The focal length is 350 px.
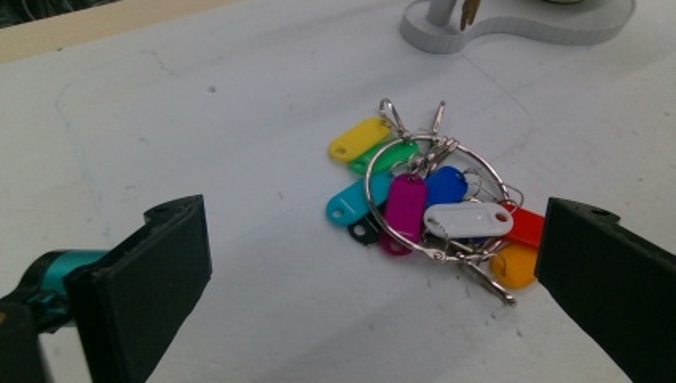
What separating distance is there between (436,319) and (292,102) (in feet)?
0.549

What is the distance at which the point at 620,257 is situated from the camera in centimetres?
7.1

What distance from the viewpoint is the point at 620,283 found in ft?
0.231

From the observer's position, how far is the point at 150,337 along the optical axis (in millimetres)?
64

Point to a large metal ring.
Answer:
(434,198)

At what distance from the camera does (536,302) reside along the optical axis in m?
0.183

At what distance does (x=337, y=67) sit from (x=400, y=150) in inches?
3.74

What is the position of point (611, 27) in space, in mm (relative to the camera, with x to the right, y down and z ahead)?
(242, -145, 304)

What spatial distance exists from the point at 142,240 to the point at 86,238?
6.07 inches

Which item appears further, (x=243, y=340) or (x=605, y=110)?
(x=605, y=110)

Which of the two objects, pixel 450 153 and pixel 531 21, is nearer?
pixel 450 153

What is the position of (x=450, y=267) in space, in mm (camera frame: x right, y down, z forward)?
(62, 42, 190)

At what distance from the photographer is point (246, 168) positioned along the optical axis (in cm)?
21.5

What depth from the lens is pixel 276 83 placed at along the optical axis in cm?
25.4

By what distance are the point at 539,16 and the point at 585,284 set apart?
30.8 centimetres

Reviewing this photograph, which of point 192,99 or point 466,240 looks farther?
point 192,99

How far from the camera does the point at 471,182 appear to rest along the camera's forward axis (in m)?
0.220

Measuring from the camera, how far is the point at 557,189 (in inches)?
8.77
